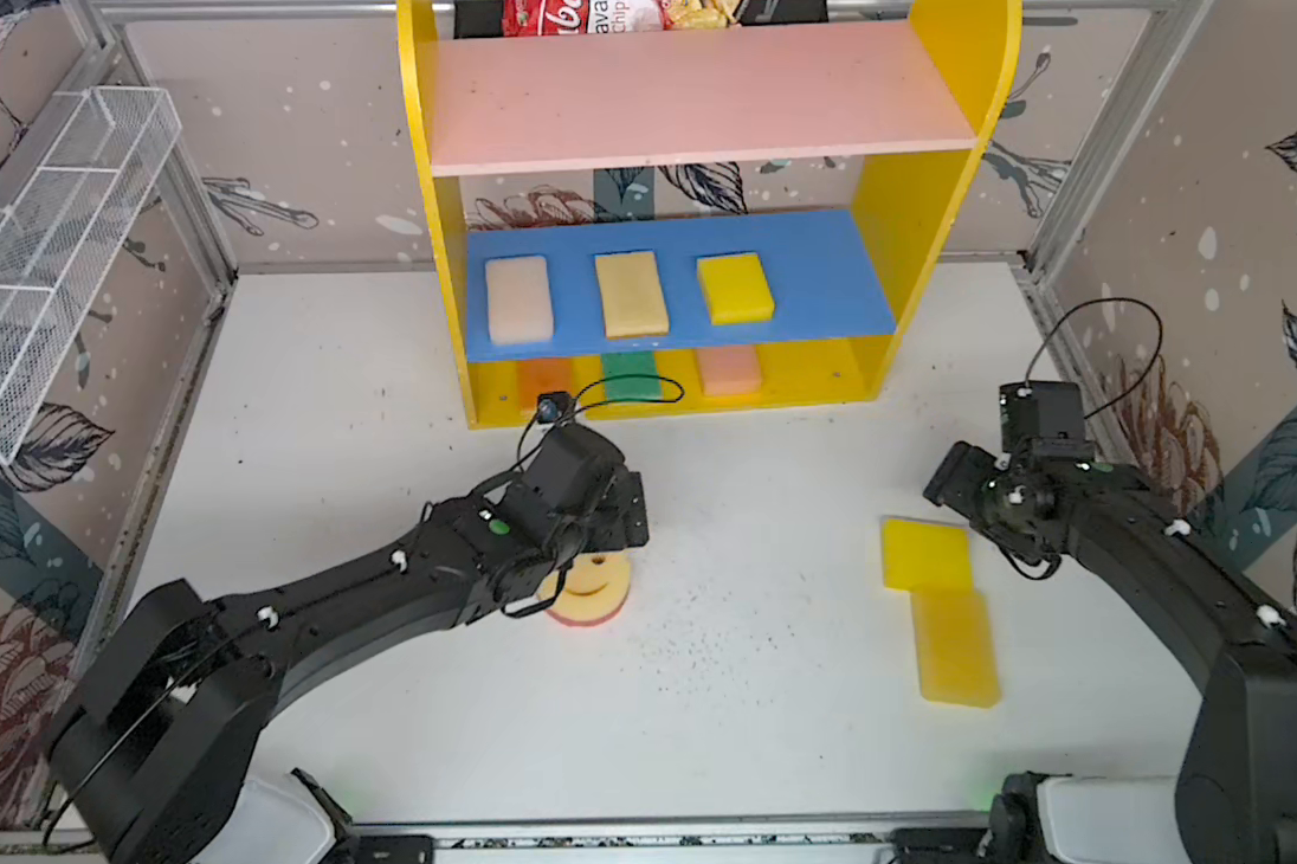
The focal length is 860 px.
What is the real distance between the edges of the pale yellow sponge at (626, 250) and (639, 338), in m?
0.112
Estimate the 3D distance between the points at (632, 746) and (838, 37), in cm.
73.7
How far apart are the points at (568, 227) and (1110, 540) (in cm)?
80.5
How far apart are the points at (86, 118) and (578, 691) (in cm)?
78.2
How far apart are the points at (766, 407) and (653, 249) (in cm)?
25.0
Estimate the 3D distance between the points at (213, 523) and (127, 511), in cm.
14.2
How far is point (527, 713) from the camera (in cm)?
84.9
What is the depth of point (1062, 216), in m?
1.192
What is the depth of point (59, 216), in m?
0.852
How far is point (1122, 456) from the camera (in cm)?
108.6
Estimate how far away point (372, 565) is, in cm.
54.9
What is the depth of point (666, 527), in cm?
97.4
